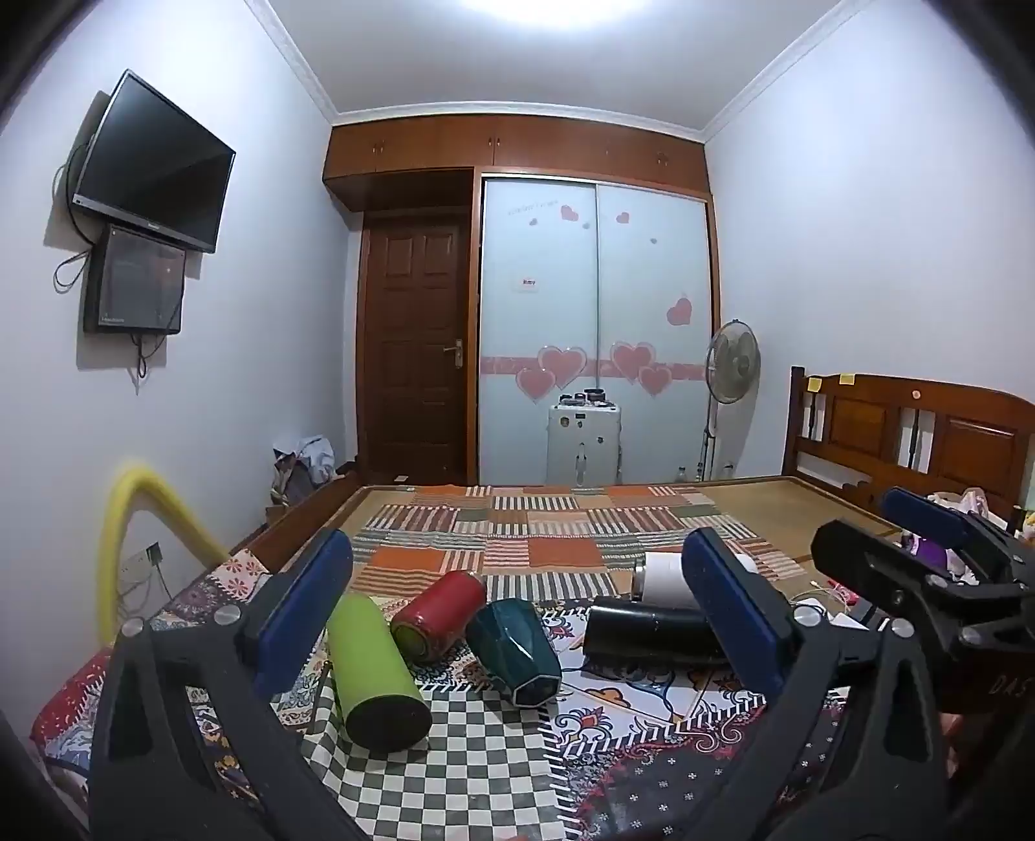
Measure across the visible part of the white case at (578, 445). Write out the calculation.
Actual size ≈ 35.6 cm
Edges: (548, 444), (619, 447)
Size in the image = sqrt((619 - 548)^2 + (447 - 444)^2) = 71 px
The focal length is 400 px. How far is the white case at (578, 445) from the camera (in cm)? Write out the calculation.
Depth = focal length * actual size / size in the image = 400 * 35.6 / 71 = 200.6 cm
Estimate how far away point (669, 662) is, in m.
0.29
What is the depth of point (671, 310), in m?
2.26
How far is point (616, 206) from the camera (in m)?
2.16
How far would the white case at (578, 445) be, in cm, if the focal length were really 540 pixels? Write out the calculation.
Depth = focal length * actual size / size in the image = 540 * 35.6 / 71 = 270.8 cm
